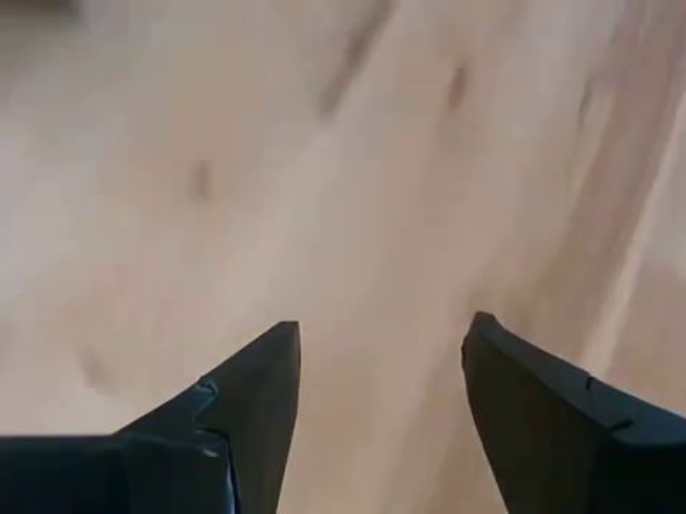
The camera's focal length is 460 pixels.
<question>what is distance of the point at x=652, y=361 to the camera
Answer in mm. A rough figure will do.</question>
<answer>245 mm</answer>
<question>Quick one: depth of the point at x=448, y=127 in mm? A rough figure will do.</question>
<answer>253 mm</answer>
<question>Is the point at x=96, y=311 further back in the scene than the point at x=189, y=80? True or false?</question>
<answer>false</answer>
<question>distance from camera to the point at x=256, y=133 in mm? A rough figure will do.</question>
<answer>230 mm</answer>
